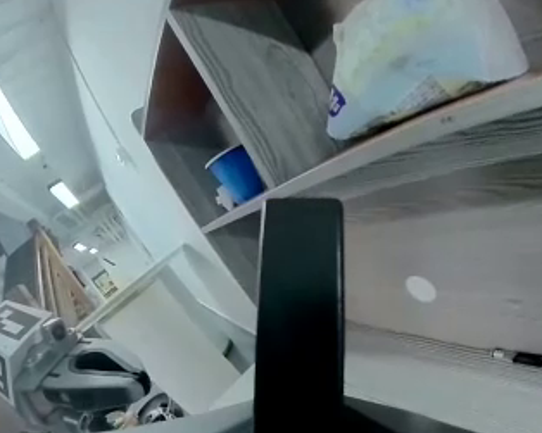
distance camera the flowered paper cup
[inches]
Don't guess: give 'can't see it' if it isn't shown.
can't see it

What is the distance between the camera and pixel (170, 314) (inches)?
37.3

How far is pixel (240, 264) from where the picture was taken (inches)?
21.8

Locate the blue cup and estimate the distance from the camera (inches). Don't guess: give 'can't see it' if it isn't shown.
(233, 171), 15.8in

